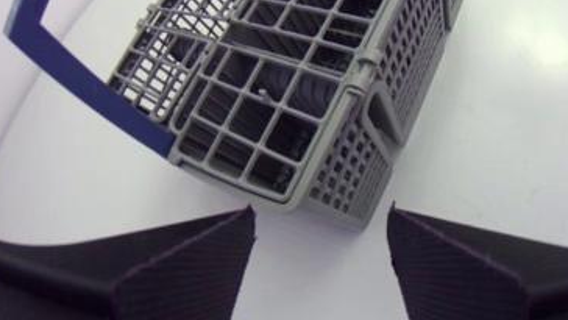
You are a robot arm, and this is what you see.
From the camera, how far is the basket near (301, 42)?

Looks like 141 millimeters.

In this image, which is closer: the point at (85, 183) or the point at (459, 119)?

The point at (459, 119) is nearer the lens.

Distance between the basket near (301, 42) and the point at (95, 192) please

About 318 millimeters, straight-line.

